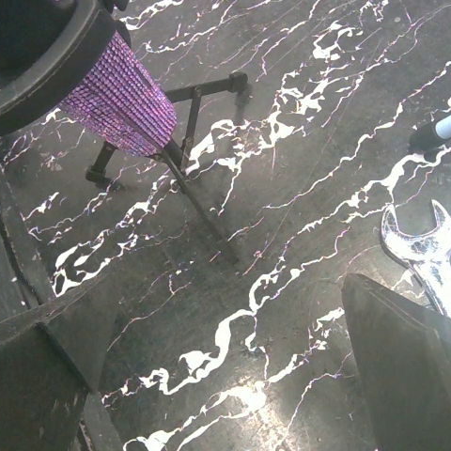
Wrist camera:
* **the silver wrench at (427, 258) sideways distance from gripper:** Right 5.2 in.
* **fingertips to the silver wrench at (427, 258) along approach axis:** 3.0 in.
